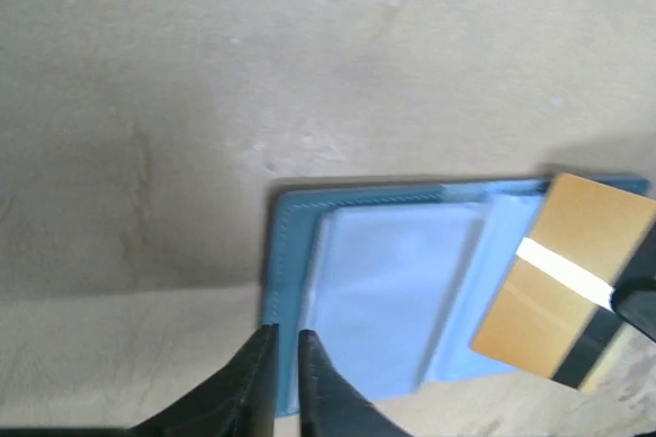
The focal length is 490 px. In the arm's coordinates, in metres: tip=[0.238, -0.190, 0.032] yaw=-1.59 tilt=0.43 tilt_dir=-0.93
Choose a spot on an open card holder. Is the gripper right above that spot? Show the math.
Open card holder: at (380, 288)
Spot straight below the gripper: (270, 300)
Error right in the picture ≈ 0.039 m
Error up in the picture ≈ -0.002 m
Picture right, in the arm's axes = (cos(yaw), sin(yaw)) = (cos(-1.59), sin(-1.59)) = (-0.019, -1.000)
Picture up, in the arm's axes = (-sin(yaw), cos(yaw)) = (1.000, -0.019)
Move = error right × picture right + error up × picture up = 0.039 × (-0.019, -1.000) + (-0.002) × (1.000, -0.019) = (-0.003, -0.039) m
Goal = tip + move = (0.238, -0.190) + (-0.003, -0.039) = (0.235, -0.229) m
Distance to move = √((-0.003)² + (-0.039)²) = 0.039 m
Lined up (within 0.02 m)? 0.039 ≥ 0.02, so no
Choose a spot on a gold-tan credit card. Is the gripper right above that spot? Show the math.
Gold-tan credit card: at (584, 281)
Spot straight below the gripper: (270, 300)
Error right in the picture ≈ 0.118 m
Error up in the picture ≈ -0.006 m (measured in the arm's xy plane; from this camera angle, the point appears above the landing spot)
Picture right, in the arm's axes = (cos(yaw), sin(yaw)) = (cos(-1.59), sin(-1.59)) = (-0.019, -1.000)
Picture up, in the arm's axes = (-sin(yaw), cos(yaw)) = (1.000, -0.019)
Move = error right × picture right + error up × picture up = 0.118 × (-0.019, -1.000) + (-0.006) × (1.000, -0.019) = (-0.008, -0.118) m
Goal = tip + move = (0.238, -0.190) + (-0.008, -0.118) = (0.230, -0.308) m
Distance to move = √((-0.008)² + (-0.118)²) = 0.118 m
Lined up (within 0.02 m)? 0.118 ≥ 0.02, so no
